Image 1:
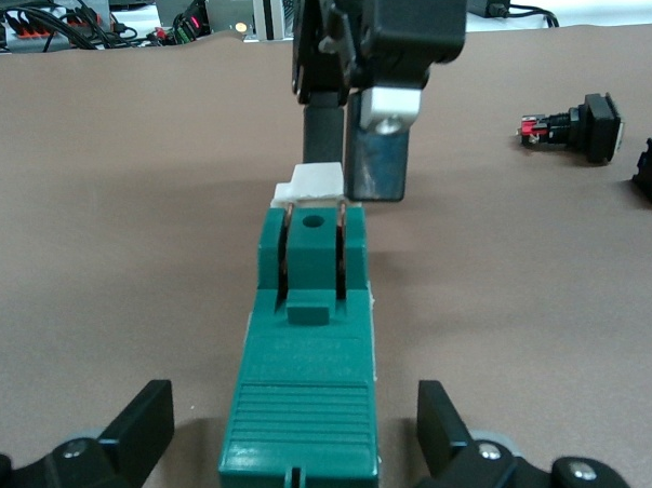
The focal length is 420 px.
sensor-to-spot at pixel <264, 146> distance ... 33.4 centimeters
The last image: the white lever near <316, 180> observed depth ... 18.8 centimeters
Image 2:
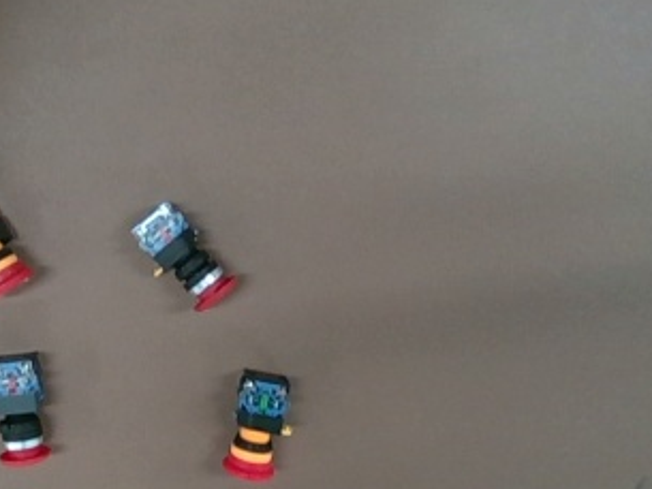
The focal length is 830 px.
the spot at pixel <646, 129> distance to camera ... 63.8 centimeters
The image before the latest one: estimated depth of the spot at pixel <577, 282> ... 20.2 centimeters
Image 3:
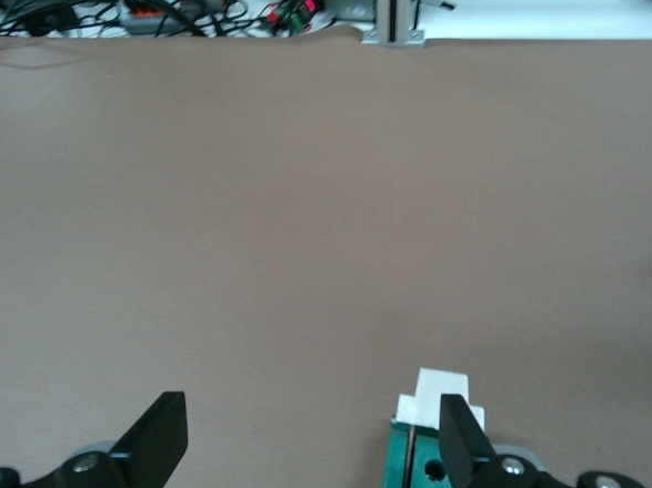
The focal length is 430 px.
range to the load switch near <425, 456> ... 17.3 centimeters
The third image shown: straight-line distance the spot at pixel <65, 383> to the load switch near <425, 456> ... 21.9 centimeters
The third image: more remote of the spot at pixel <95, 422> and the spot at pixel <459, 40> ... the spot at pixel <459, 40>
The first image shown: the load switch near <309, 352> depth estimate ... 13.4 centimeters
